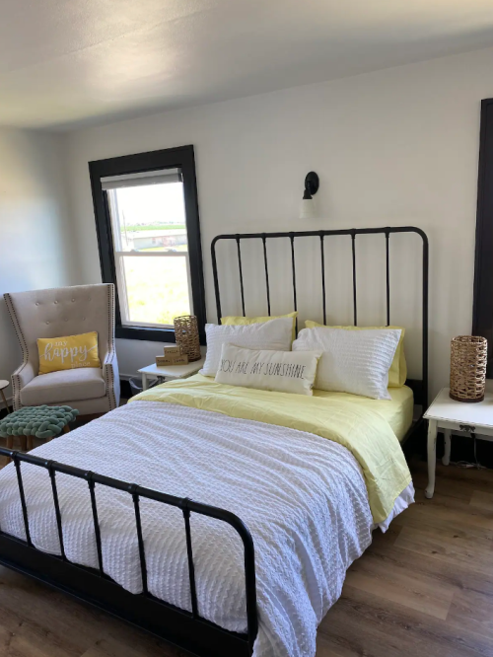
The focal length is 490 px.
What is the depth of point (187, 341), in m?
3.580
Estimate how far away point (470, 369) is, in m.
2.541
